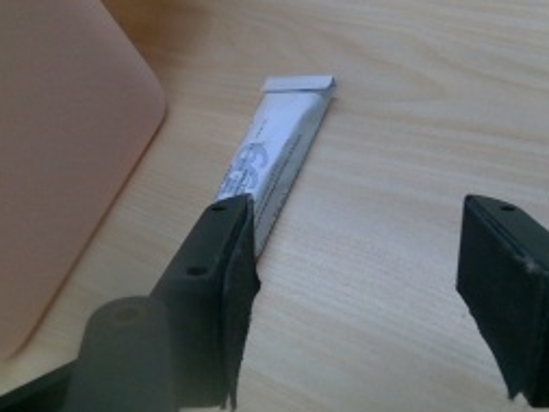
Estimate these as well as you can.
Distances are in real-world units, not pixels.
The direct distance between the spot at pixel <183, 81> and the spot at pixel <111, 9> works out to 8.2 centimeters.
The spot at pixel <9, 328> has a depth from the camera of 19.3 centimeters.
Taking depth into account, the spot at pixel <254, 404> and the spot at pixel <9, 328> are 10.2 centimeters apart.
